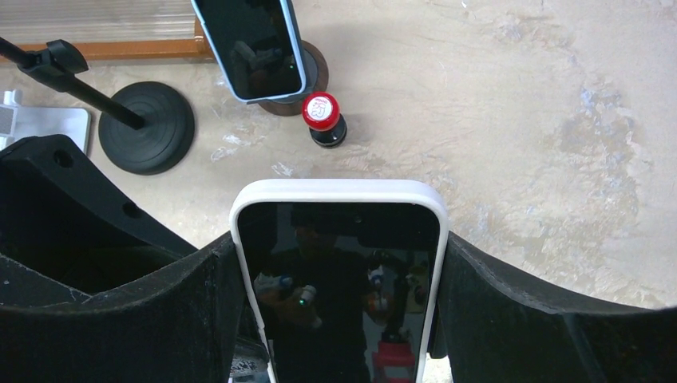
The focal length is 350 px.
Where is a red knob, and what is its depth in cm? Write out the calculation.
Pixel: (320, 109)
Edges: (320, 92), (320, 131)
Size in the image = 131 - 92 = 39 px
Physical size: about 3.6 cm
Depth = focal length * physical size / size in the image = 350 * 3.6 / 39 = 32.3 cm
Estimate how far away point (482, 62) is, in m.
0.39
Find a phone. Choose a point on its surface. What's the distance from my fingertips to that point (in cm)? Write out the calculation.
Where the fingertips would meet: pixel (341, 232), depth: about 15.0 cm
Phone: pixel (339, 239), depth: about 12.1 cm
Ahead = object depth - fingertip depth = 12.1 - 15.0 = -2.9 cm
Right of the fingertips: about 0.0 cm
Down from the fingertips: about 0.0 cm
Distance = sqrt(ahead^2 + right^2 + down^2) = sqrt((-2.9)^2 + 0.0^2 + 0.0^2) = 2.9 cm
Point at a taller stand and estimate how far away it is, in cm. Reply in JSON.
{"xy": [147, 123], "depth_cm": 39.3}
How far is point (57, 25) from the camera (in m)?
0.44
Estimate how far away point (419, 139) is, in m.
0.39
